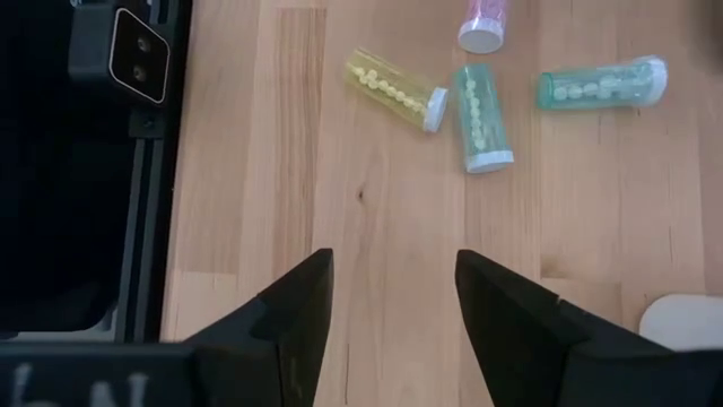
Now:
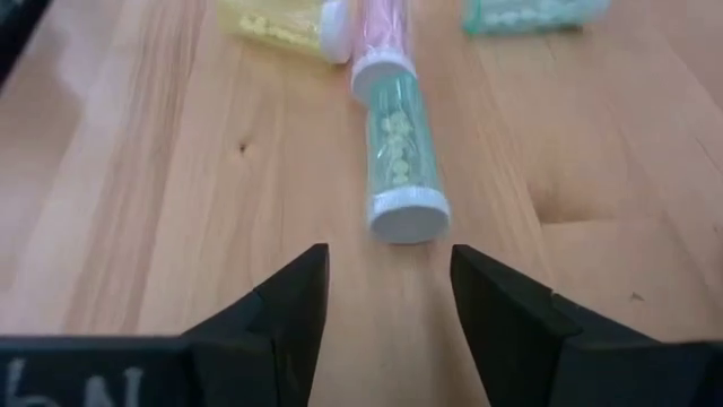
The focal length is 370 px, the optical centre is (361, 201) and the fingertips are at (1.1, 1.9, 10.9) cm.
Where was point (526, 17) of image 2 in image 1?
[589, 92]
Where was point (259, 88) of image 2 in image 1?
[371, 141]
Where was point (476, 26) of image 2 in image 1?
[546, 100]
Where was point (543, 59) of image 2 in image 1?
[591, 136]
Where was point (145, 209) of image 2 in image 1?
[303, 231]
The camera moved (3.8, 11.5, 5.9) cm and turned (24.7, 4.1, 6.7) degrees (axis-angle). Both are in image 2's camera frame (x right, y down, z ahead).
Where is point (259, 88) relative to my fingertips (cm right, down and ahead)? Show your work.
Match in image 1: (371, 141)
Lens distortion: small
With the camera's turn undone = (371, 141) rotated by (-24.7, -4.1, -6.7) degrees = (346, 304)
Shift in y = 304 − 88 = 216 px
Pixels from centre = 304 − 201 = 103 px
Depth = (focal length × move down − pixels from centre × move ahead) / shift = (370 × 11.5 − 103 × 5.9) / 216 = (4255 − 607.7) / 216 = 3647.3 / 216 = 16.9 cm
Right of the camera = (x − centre x) × depth / focal length = (259 − 361) × 16.9 / 370 = -4.7 cm
Down from the camera = (y − centre y) × depth / focal length = (88 − 201) × 16.9 / 370 = -5.2 cm
From the fingertips = (right, down, depth) − fingertips = (-4.7, -5.2, 16.9) − (1.1, 1.9, 10.9) = (-5.8, -7.1, 6.0) cm
Between the fingers? no
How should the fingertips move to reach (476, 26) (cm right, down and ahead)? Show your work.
Match in image 1: (546, 100)
Lens distortion: small
With the camera's turn undone = (546, 100) rotated by (-24.7, -4.1, -6.7) degrees = (505, 245)
Shift in y = 245 − 26 = 219 px
Pixels from centre = 245 − 201 = 44 px
Depth = (focal length × move down − pixels from centre × move ahead) / shift = (370 × 11.5 − 44 × 5.9) / 219 = (4255 − 259.6) / 219 = 3995.4 / 219 = 18.2 cm
Right of the camera = (x − centre x) × depth / focal length = (476 − 361) × 18.2 / 370 = 5.7 cm
Down from the camera = (y − centre y) × depth / focal length = (26 − 201) × 18.2 / 370 = -8.6 cm
From the fingertips = (right, down, depth) − fingertips = (5.7, -8.6, 18.2) − (1.1, 1.9, 10.9) = (4.6, -10.5, 7.3) cm
Between the fingers? no
